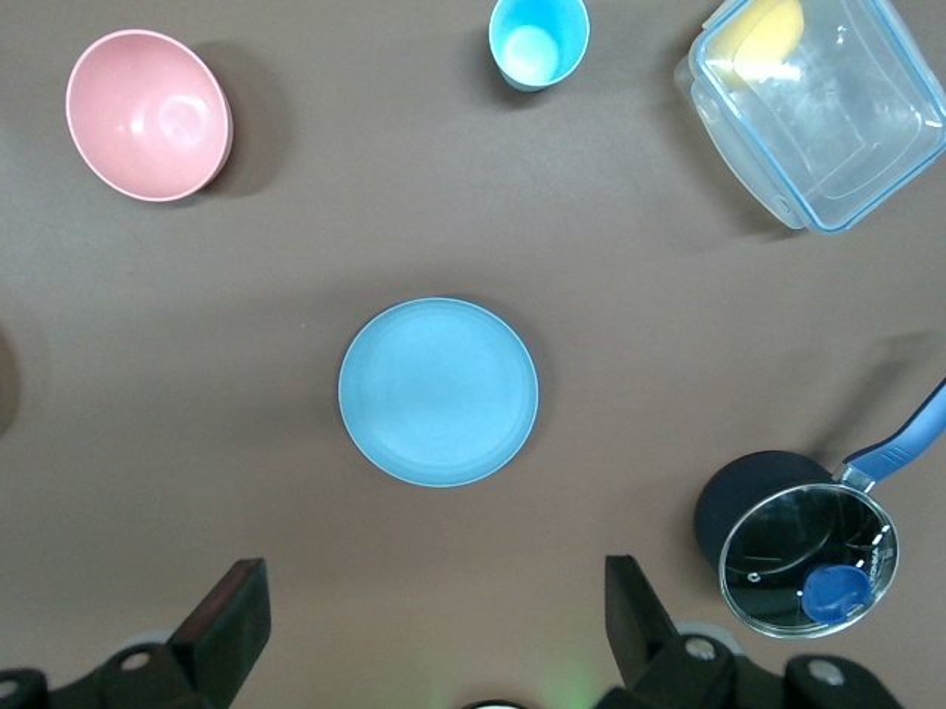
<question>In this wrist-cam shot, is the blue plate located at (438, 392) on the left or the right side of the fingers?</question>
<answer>Left.</answer>
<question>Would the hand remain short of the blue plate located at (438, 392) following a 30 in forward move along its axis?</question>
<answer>No.</answer>
